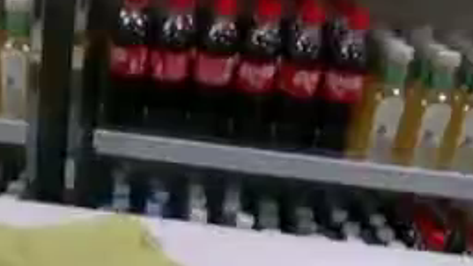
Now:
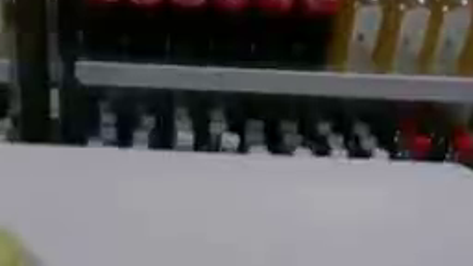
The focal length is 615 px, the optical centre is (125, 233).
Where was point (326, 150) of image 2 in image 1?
[341, 237]
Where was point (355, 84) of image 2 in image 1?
[373, 174]
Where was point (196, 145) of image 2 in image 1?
[210, 221]
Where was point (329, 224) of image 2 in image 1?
out of view
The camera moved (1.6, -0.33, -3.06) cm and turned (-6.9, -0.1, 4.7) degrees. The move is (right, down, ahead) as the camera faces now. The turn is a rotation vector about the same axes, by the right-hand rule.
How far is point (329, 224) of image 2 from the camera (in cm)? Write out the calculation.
Match in image 1: out of view, so can't triangulate
Depth by eye: about 48.9 cm
